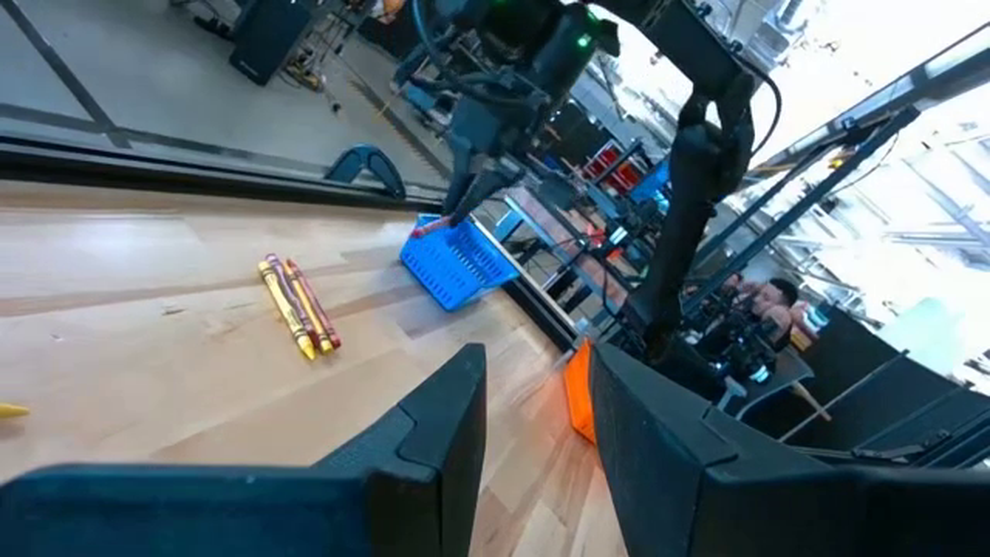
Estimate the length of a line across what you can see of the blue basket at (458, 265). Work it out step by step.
Physical size: about 8.8 cm
Opposite edges: (431, 233), (484, 293)
Size in the image = sqrt((484 - 431)^2 + (293 - 233)^2) = 80 px
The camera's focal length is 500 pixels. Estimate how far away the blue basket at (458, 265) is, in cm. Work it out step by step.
Depth = focal length * physical size / size in the image = 500 * 8.8 / 80 = 55.0 cm
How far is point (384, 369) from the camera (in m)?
0.406
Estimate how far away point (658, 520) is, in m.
0.072
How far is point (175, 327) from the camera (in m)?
0.287
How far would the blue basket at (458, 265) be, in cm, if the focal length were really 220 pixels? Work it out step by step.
Depth = focal length * physical size / size in the image = 220 * 8.8 / 80 = 24.2 cm
